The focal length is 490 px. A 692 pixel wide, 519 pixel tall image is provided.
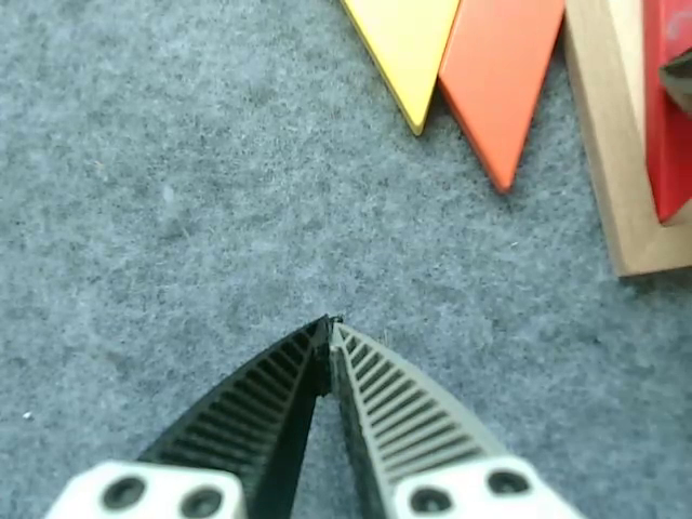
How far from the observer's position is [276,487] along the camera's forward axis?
0.284 ft

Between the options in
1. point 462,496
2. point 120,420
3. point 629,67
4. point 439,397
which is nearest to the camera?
point 462,496

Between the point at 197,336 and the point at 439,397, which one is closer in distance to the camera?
the point at 439,397

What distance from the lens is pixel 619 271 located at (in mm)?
123

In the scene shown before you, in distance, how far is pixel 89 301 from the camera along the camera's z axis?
0.471 feet

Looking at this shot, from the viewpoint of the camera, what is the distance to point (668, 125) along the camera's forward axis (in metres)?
0.113

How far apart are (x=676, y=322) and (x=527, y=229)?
4.2 cm

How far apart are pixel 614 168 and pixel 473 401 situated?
0.222 feet

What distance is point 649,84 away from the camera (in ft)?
0.384

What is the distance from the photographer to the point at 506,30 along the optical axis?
121mm

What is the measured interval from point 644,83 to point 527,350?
71 mm

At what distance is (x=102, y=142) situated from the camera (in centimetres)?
14.5

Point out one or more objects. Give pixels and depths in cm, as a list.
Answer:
- yellow triangle [411, 43]: 12.6 cm

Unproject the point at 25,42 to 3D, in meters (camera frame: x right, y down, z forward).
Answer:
(-0.101, -0.068, 0.153)

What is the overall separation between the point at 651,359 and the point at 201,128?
135 millimetres

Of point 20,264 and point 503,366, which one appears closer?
point 503,366

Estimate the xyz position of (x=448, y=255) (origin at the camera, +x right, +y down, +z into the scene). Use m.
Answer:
(0.027, -0.001, 0.131)

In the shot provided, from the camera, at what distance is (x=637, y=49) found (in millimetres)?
119
